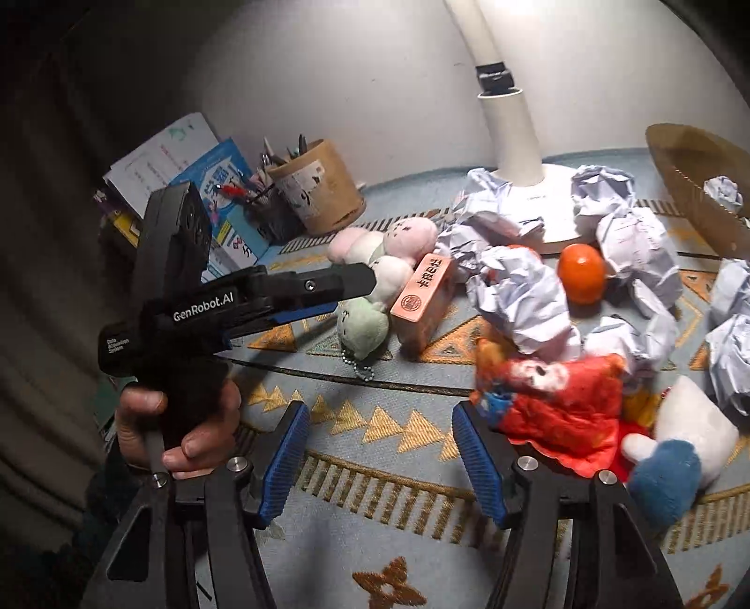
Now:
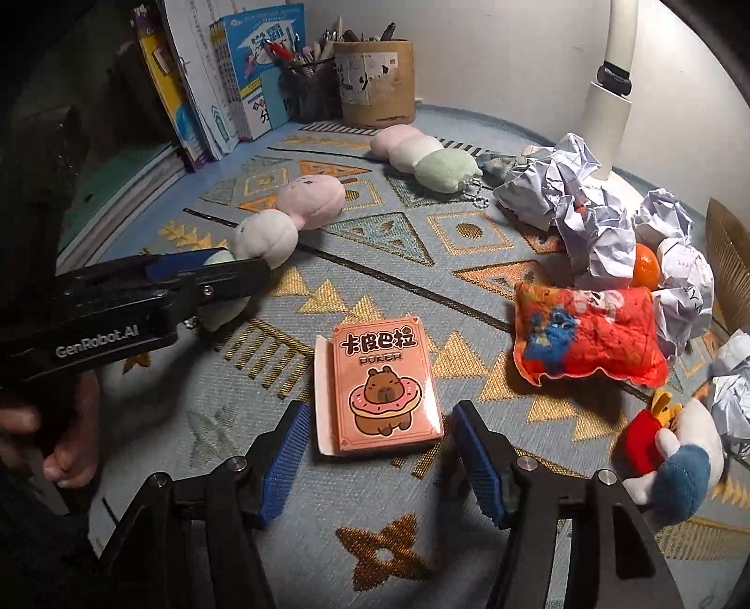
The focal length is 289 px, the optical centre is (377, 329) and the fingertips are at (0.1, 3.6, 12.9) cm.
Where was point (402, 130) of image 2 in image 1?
[350, 233]
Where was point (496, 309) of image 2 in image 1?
[448, 378]
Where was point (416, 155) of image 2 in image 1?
[365, 254]
